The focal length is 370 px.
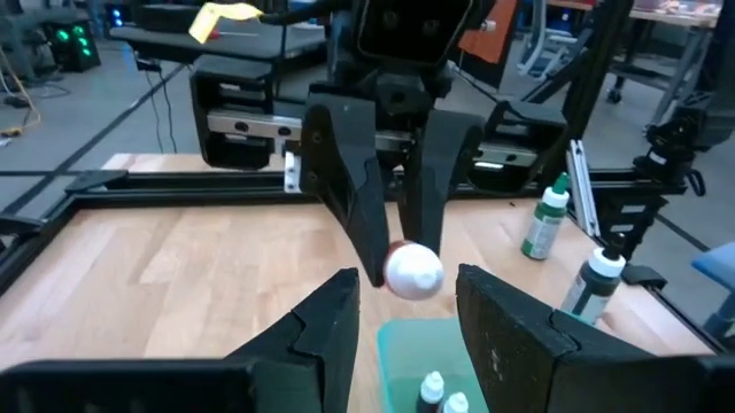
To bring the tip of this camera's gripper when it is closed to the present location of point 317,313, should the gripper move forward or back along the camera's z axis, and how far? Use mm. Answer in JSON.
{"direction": "back", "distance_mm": 36}

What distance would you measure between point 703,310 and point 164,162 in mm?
1913

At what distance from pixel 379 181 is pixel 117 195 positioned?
1.679 feet

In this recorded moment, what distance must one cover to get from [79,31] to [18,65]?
2.702ft

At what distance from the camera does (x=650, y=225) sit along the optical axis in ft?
2.30

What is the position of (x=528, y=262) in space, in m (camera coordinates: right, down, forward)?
(0.209, 0.068, 0.491)

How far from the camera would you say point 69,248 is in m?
0.45

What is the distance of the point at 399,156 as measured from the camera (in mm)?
201

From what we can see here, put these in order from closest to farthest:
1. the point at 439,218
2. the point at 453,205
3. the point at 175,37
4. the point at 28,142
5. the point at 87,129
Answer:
1. the point at 439,218
2. the point at 453,205
3. the point at 175,37
4. the point at 28,142
5. the point at 87,129

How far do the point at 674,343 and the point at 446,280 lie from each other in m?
0.25

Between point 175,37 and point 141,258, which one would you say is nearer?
point 141,258

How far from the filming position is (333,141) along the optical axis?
6.45 inches

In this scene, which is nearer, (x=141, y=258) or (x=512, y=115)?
(x=512, y=115)

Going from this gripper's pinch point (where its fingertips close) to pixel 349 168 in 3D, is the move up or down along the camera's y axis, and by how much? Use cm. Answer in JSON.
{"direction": "up", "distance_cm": 3.7}

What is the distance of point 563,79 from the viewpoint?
530 millimetres

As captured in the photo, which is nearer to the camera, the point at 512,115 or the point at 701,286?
the point at 512,115

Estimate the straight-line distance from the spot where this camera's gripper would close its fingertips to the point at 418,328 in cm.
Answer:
21.4

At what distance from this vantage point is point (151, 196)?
1.736ft

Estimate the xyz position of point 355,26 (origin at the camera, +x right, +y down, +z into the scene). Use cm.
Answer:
(-0.7, -8.6, 17.2)

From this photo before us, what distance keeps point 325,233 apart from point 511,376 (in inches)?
17.65

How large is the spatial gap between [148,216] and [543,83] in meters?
0.59

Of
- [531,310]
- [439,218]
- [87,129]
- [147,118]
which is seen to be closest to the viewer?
[531,310]

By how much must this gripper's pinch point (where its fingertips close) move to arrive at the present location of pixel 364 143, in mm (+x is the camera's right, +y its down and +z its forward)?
(-13, -49, 55)

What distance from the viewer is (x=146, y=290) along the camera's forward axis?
0.40 metres

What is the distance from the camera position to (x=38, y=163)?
2326 mm

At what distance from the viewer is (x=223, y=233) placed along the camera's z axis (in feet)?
1.62

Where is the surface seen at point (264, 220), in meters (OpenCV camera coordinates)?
(-0.149, 0.014, 0.524)
